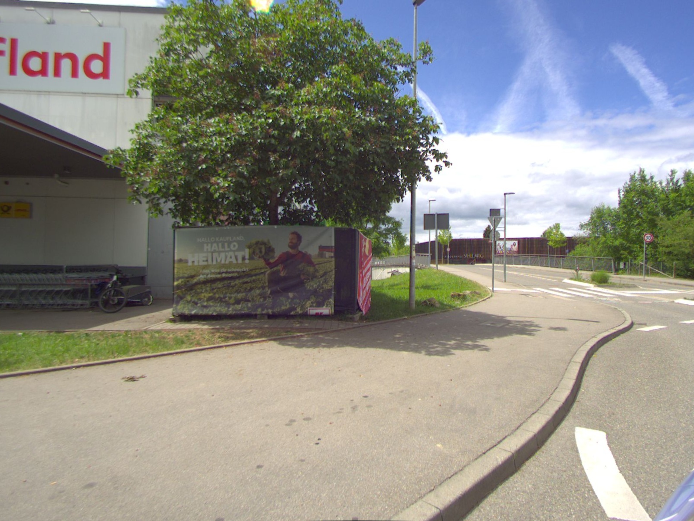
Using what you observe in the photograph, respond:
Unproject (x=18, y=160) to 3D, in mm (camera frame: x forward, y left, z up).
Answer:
(13406, 9967, 2931)

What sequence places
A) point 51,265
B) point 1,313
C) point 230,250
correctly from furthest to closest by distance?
point 51,265 > point 1,313 > point 230,250

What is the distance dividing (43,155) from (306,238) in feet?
28.8

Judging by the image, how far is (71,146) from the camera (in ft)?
39.1

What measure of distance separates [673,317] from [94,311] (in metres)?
16.0

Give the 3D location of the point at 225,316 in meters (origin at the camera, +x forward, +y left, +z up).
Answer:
(9.74, 2.70, -1.21)

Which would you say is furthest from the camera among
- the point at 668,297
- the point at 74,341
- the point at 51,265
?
the point at 668,297

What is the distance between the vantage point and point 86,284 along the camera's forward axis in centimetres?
1298

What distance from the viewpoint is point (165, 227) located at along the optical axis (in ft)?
51.9

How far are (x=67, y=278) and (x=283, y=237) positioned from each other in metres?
7.57

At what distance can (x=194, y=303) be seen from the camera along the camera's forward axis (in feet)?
31.1

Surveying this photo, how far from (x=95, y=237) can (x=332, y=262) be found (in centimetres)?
1068

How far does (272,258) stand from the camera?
9.59 m

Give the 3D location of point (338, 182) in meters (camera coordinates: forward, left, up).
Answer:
(9.00, 0.17, 1.56)

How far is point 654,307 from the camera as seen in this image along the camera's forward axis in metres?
14.3

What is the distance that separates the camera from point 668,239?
3011cm

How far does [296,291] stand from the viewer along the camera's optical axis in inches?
378

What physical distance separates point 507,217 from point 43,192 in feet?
72.0

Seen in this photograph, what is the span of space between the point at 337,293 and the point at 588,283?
19.8 meters

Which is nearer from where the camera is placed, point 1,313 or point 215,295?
point 215,295

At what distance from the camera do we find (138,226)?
15.8m

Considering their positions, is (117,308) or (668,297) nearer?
(117,308)

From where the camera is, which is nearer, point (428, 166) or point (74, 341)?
point (74, 341)
